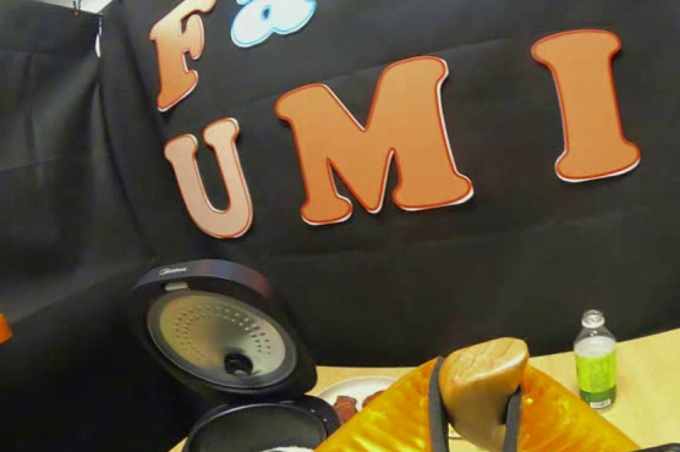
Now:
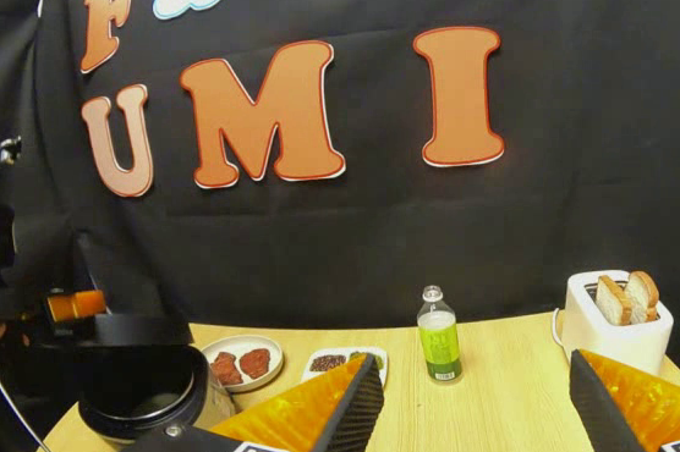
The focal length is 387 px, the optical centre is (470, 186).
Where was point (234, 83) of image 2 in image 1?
[338, 109]
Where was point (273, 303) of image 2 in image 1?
[404, 341]
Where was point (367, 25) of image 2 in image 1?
[476, 35]
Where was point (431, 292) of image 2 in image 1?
[591, 317]
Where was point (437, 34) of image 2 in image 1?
[554, 40]
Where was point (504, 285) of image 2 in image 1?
[648, 301]
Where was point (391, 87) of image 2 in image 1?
[513, 100]
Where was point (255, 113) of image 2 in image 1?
[365, 139]
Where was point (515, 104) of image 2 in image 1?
[642, 108]
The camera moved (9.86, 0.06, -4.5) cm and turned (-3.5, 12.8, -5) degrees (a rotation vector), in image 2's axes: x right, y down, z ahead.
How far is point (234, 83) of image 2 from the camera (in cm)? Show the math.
Same point in image 1: (338, 109)
Lens distortion: too large to triangulate
Estimated depth ~ 66.7 cm
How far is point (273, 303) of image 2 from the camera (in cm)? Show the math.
Same point in image 1: (404, 341)
Lens distortion: too large to triangulate
Estimated depth ~ 79.3 cm
